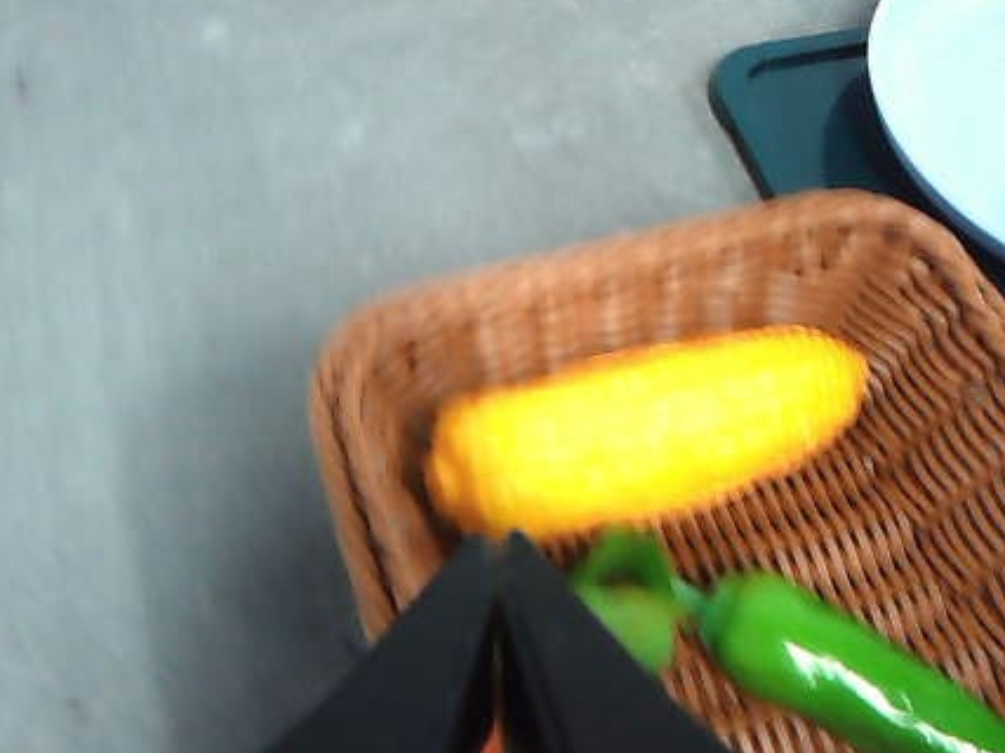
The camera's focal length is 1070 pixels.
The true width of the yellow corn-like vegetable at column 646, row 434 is 1.8 inches.
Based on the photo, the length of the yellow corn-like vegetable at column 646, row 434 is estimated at 5.1 inches.
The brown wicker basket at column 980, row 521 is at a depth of 12.1 inches.
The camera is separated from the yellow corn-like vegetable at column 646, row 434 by 11.2 inches.
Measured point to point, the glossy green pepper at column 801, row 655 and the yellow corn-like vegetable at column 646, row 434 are 2.6 inches apart.
